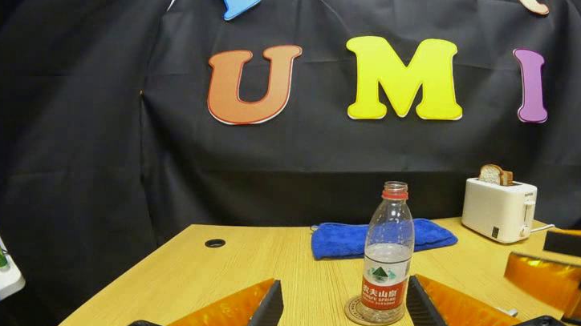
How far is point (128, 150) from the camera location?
0.69m

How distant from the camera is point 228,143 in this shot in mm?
725

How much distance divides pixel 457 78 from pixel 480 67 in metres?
0.10

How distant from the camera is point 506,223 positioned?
0.41m

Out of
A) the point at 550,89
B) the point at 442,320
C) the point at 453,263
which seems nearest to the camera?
the point at 442,320

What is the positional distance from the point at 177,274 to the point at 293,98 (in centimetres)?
56.5

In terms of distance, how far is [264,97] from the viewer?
0.71 metres

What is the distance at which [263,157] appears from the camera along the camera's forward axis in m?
0.71

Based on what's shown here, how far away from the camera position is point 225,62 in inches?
29.16

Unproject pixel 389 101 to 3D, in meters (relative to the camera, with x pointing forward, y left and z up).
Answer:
(0.639, -0.260, 0.195)

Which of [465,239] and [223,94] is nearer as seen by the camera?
[465,239]

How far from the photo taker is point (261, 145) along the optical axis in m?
0.71

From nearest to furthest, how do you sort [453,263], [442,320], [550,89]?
[442,320] → [453,263] → [550,89]

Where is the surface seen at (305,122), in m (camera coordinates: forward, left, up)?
(0.686, -0.037, 0.126)

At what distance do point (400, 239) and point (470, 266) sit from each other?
26.2cm

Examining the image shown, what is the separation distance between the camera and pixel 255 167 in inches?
28.00

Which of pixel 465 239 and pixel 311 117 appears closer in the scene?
pixel 465 239

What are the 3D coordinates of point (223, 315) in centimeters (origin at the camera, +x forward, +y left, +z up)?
(10.1, 3.7, -8.1)

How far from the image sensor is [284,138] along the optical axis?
697 millimetres

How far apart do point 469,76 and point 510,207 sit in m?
0.46

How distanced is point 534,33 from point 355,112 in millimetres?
823

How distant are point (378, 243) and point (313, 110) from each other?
495mm
